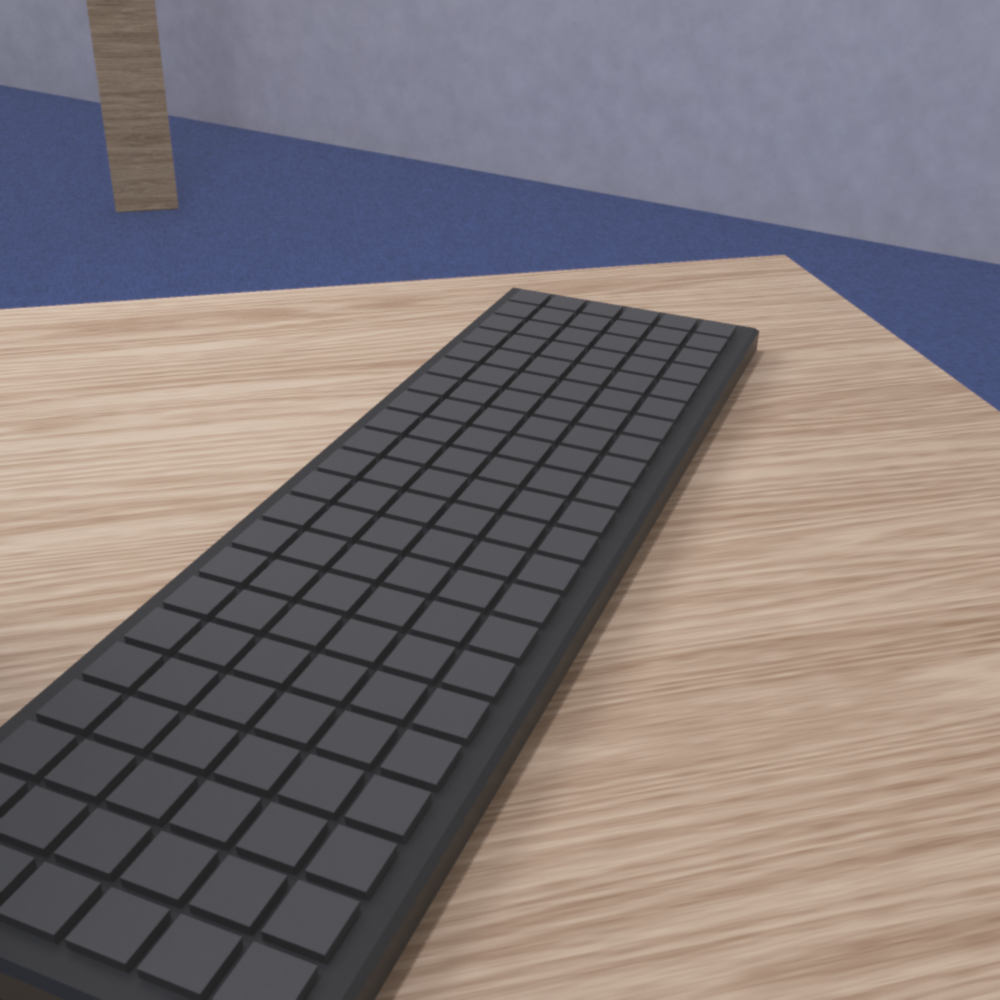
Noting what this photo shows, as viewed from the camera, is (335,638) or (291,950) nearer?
(291,950)

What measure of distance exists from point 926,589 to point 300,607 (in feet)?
0.703

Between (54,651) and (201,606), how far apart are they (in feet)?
0.165

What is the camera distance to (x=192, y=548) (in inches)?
17.01

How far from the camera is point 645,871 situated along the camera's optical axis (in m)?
0.307

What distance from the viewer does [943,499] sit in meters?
0.474

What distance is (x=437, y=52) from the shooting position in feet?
11.149

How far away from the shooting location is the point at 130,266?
2.748m

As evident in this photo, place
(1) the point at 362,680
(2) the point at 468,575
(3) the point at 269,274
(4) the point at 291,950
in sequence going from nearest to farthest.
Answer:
1. (4) the point at 291,950
2. (1) the point at 362,680
3. (2) the point at 468,575
4. (3) the point at 269,274

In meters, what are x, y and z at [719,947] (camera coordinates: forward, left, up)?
(0.288, -0.052, -0.106)

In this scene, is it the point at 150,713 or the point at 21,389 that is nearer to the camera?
the point at 150,713

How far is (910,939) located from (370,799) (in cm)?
13.5

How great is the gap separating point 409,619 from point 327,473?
99 millimetres

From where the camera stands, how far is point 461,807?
0.306 m

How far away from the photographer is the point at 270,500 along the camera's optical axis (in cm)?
43.5

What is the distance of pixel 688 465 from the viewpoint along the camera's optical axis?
1.602 feet

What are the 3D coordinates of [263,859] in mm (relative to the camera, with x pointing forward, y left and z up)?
(288, 56, -85)
